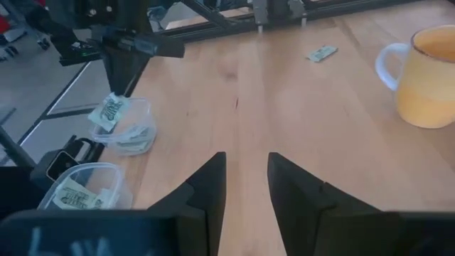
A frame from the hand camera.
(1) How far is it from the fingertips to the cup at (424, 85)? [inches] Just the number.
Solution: 10.3
